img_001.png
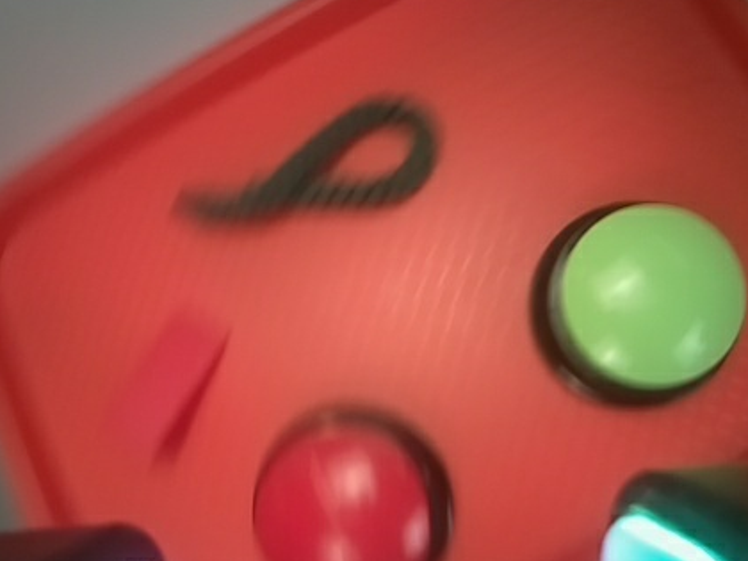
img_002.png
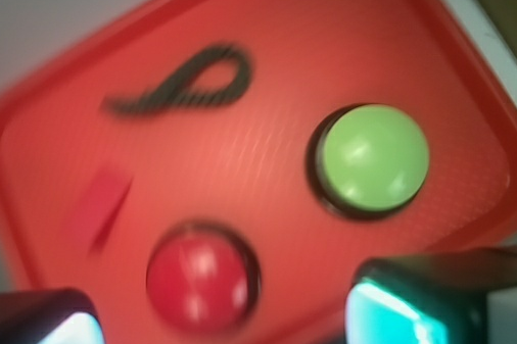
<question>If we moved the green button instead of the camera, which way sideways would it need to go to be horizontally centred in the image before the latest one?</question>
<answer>Left</answer>
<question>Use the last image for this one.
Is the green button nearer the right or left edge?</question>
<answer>Right</answer>
